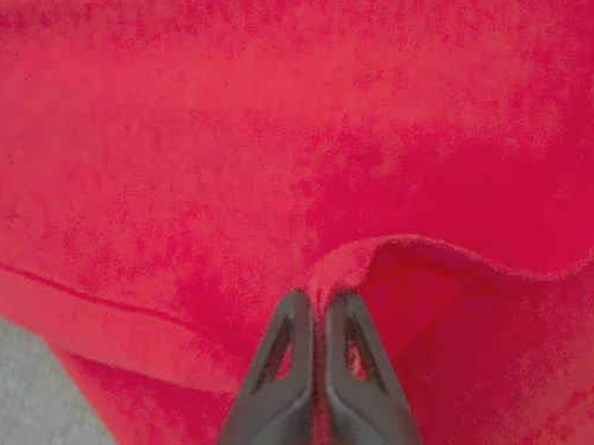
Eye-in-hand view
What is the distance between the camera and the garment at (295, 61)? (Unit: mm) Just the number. 151
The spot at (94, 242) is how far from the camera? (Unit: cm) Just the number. 14.8
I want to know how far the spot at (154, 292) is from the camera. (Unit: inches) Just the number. 5.6
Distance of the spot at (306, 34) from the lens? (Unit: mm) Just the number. 152
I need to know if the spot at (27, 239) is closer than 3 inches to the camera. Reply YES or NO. NO
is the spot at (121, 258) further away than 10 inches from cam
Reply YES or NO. NO
